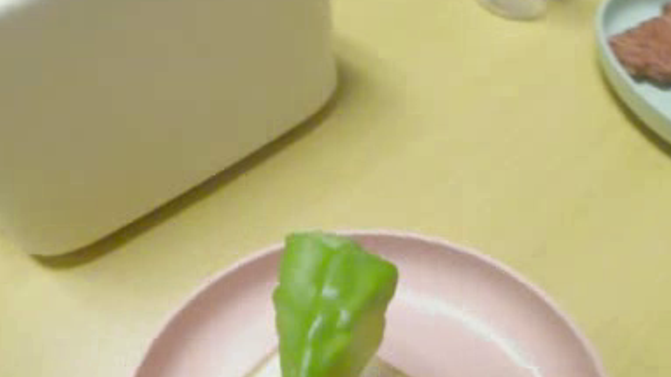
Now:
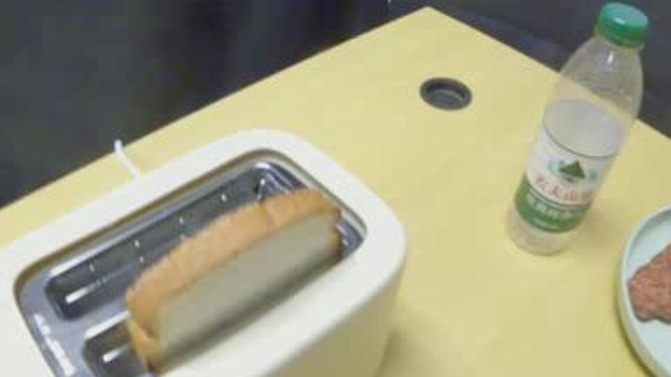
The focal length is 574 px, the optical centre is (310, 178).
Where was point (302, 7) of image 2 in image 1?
out of view
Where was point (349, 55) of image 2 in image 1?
out of view
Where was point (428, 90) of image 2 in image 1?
out of view
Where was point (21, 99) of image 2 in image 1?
out of view
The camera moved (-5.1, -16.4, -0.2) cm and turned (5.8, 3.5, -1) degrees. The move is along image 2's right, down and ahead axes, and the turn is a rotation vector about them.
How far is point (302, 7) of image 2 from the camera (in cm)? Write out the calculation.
Same point in image 1: out of view, so can't triangulate
Estimated depth ≈ 80.2 cm
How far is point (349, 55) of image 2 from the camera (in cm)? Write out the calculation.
Same point in image 1: out of view, so can't triangulate
Estimated depth ≈ 66.0 cm
